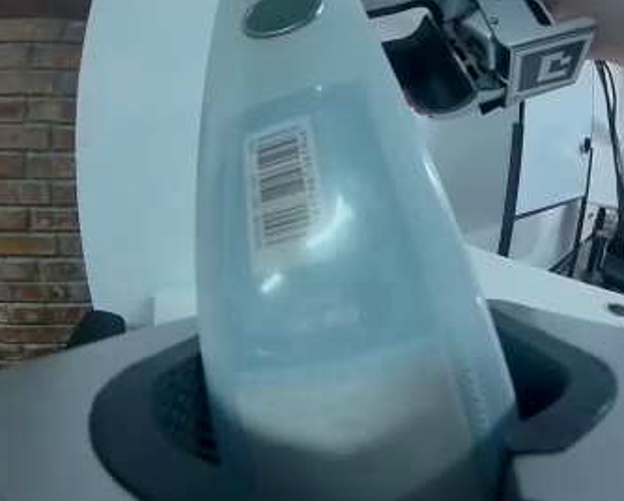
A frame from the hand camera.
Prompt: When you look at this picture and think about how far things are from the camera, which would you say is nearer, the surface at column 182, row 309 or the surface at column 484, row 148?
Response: The surface at column 182, row 309

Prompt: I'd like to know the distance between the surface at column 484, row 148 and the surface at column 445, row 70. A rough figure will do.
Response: 1174 millimeters

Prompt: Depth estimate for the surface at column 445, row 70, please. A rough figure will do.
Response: 163 millimeters

